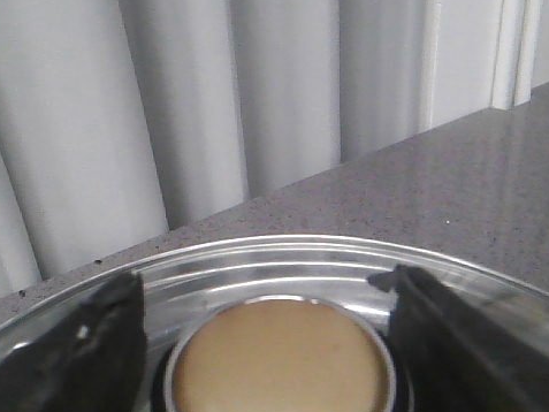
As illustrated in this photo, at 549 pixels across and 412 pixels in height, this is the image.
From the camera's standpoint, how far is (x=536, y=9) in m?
0.707

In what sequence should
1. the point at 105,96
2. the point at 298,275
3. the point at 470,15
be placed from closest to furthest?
the point at 298,275 → the point at 105,96 → the point at 470,15

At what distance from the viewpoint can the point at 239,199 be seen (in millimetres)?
578

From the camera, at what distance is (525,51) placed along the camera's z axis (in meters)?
0.729

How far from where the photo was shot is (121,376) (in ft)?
0.238

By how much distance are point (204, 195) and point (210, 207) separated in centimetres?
1.5

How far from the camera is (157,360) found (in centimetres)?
7.7

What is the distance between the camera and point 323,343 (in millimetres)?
95

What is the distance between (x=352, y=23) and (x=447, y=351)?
572 mm

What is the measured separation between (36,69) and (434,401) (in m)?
0.424

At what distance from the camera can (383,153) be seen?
64.0 cm

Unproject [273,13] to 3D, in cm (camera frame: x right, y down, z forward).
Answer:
(-0.1, -18.9, 54.9)

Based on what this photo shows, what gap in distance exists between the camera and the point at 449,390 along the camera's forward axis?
0.072 meters

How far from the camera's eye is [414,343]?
0.084m

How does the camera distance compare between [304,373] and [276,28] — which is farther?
[276,28]

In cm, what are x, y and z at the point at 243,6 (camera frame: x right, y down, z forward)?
(-3.0, -19.0, 53.1)

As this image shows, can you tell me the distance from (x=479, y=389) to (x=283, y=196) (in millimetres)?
497

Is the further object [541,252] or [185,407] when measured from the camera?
[541,252]

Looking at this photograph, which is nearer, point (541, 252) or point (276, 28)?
point (541, 252)

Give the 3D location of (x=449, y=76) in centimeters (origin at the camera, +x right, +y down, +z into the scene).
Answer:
(21.6, -16.0, 69.7)

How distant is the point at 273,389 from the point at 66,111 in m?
0.405

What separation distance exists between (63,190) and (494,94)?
56.2 centimetres

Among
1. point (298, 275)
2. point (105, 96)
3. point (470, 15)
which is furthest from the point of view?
point (470, 15)
